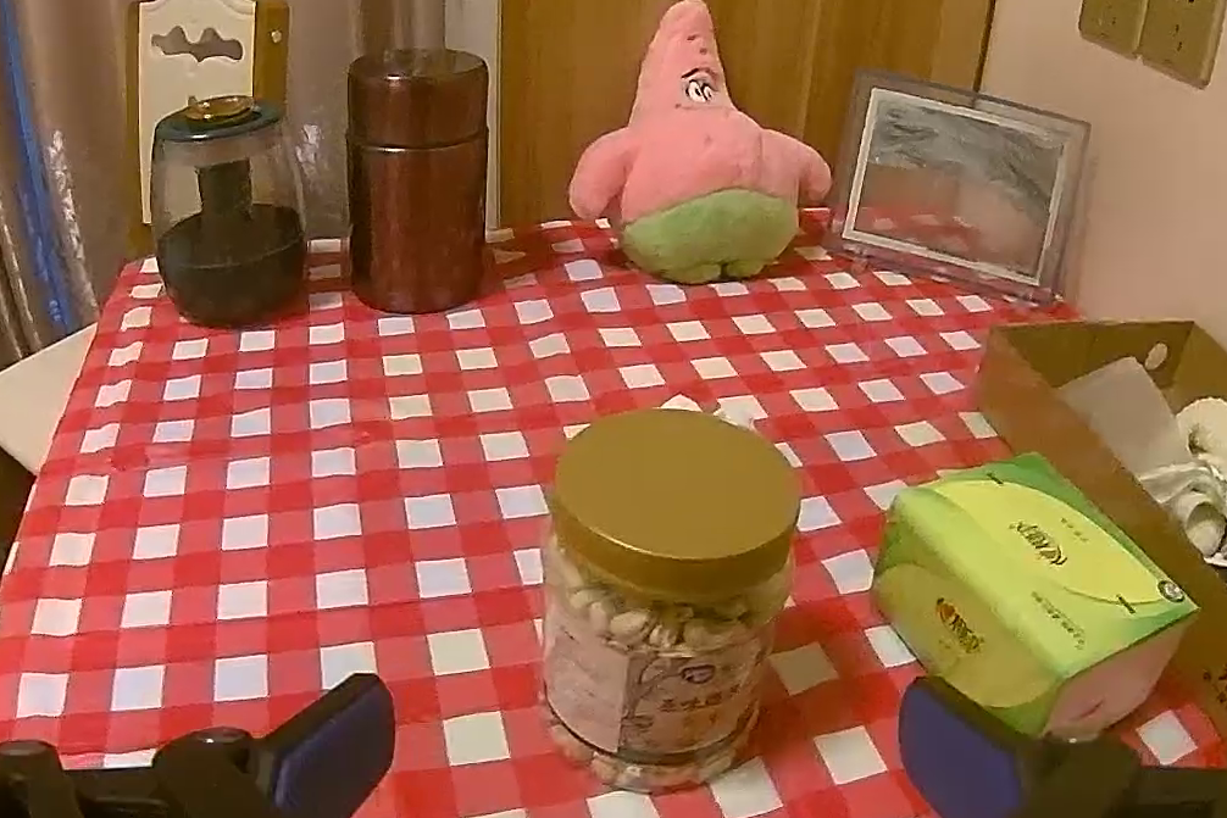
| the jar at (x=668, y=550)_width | 9 cm |
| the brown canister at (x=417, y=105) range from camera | 61 cm |
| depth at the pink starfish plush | 70 cm |
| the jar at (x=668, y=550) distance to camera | 31 cm |
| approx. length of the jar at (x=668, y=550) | 16 cm |
